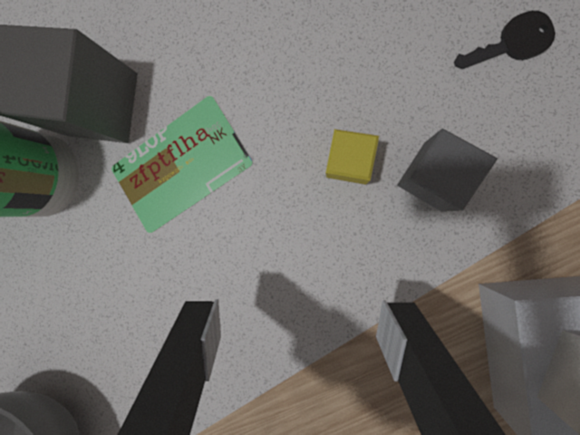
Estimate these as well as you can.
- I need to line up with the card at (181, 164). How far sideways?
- 74 mm to the left
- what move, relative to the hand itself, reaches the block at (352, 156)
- 29 mm to the right / 68 mm up / 42 mm forward
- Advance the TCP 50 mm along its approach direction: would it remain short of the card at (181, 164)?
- Yes
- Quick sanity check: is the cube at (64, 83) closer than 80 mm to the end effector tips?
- No
